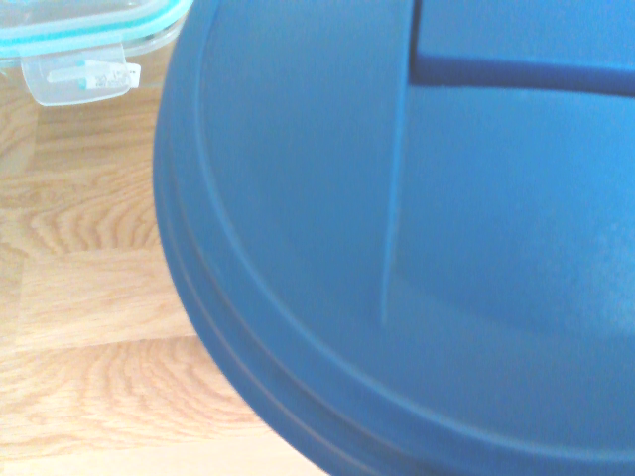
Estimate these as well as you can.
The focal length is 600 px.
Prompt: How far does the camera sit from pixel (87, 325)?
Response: about 30.2 centimeters

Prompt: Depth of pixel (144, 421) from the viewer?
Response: about 28.5 centimeters

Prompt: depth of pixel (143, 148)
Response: about 34.0 centimeters

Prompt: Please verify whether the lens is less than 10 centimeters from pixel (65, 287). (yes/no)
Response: no

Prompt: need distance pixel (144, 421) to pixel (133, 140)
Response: about 15.4 centimeters

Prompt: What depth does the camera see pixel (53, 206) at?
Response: about 32.7 centimeters

